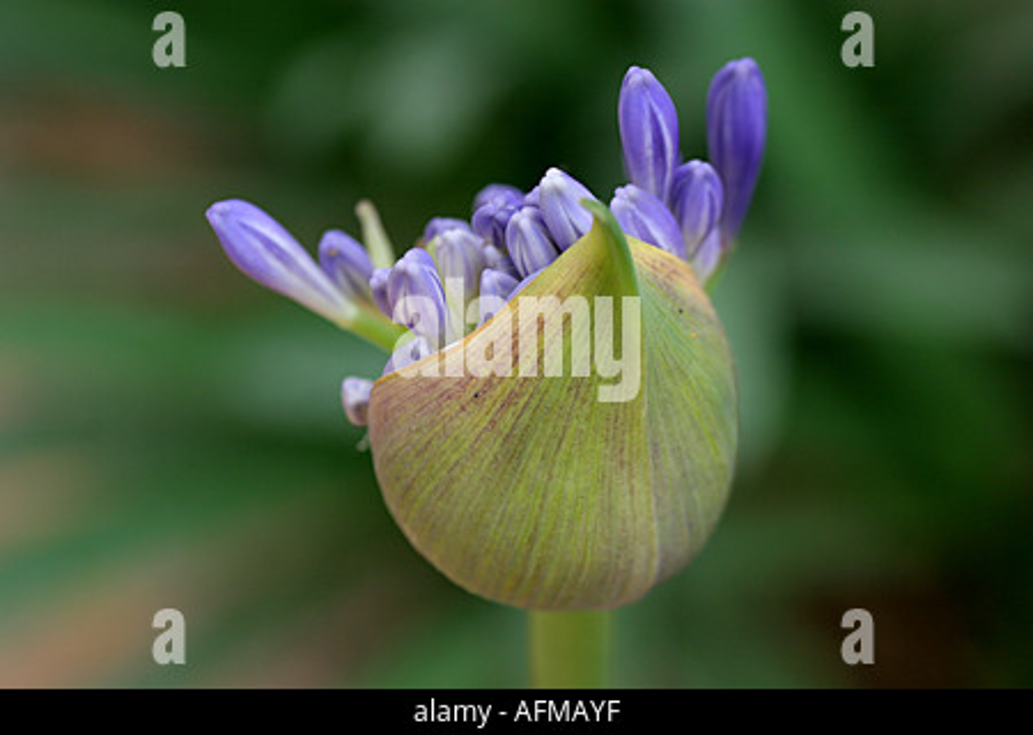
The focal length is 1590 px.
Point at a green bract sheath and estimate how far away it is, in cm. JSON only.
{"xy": [568, 435], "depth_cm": 16.6}
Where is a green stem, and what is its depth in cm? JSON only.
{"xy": [570, 648], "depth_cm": 19.9}
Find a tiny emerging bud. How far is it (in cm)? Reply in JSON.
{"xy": [738, 136], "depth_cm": 19.2}
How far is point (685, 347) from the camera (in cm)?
16.8
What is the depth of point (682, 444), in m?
0.171
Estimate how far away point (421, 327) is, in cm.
17.3
